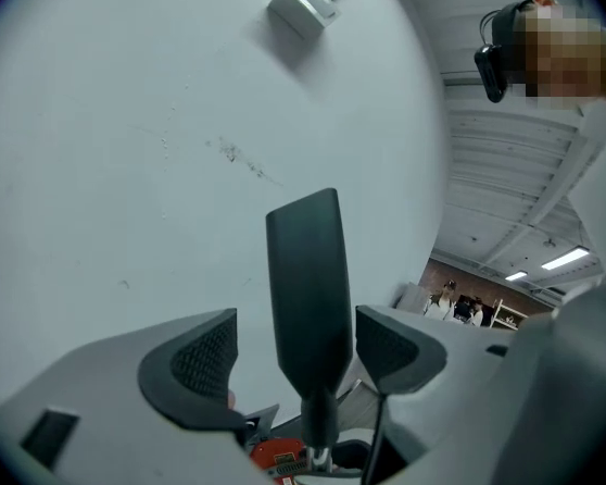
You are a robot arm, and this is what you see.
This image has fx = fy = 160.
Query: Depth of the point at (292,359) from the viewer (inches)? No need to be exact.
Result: 3
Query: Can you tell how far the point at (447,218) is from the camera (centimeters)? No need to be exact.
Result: 269
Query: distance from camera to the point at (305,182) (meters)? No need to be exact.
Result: 0.24
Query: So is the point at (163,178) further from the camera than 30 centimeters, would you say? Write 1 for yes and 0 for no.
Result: 0
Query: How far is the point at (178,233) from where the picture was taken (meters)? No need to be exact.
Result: 0.16
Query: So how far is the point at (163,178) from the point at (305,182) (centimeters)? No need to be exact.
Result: 19
